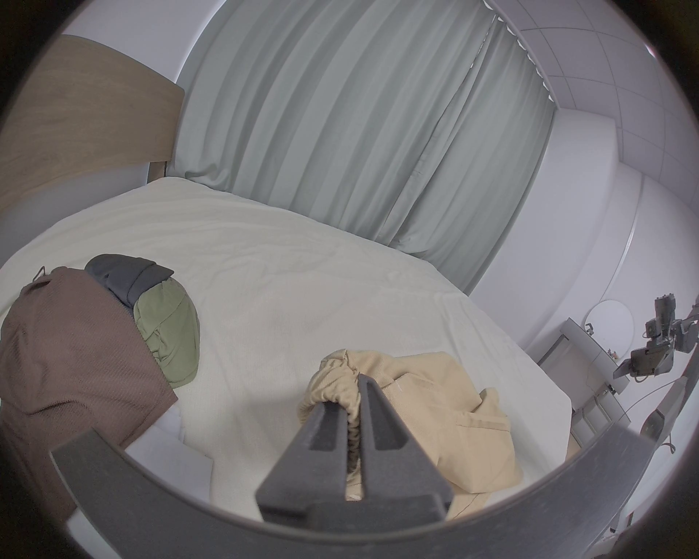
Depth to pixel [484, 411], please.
It's about 21.9 cm away.
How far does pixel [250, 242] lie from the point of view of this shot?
Maybe 50.6 cm.
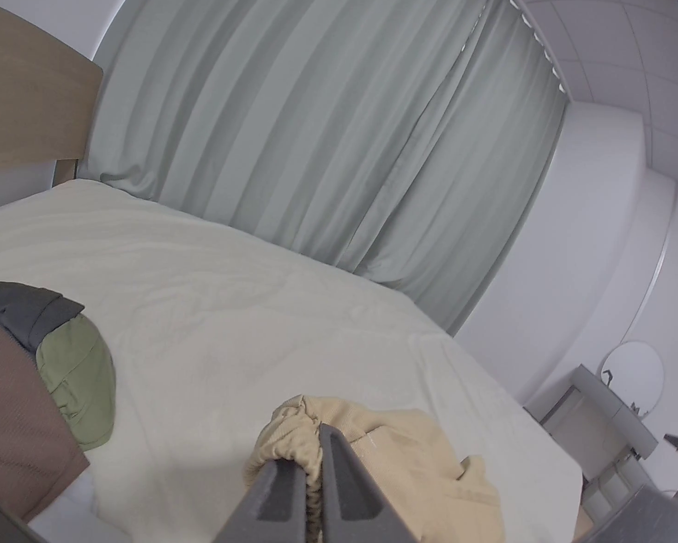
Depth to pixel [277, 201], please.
It's about 111.4 cm away.
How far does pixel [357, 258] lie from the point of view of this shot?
Maybe 140.0 cm.
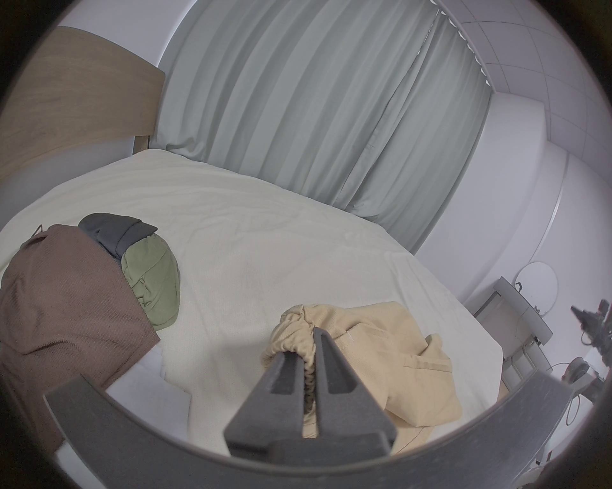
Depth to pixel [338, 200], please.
It's about 131.3 cm away.
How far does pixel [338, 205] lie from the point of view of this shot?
Maybe 133.8 cm.
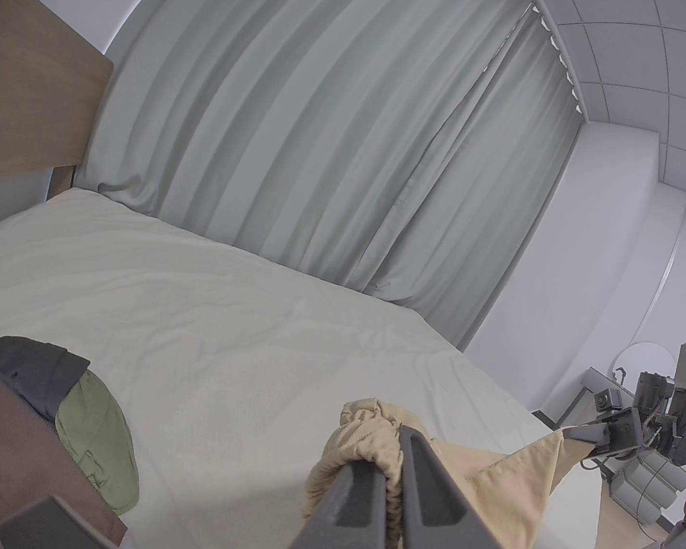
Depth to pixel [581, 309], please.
It's about 143.6 cm away.
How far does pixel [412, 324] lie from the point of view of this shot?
Maybe 132.4 cm.
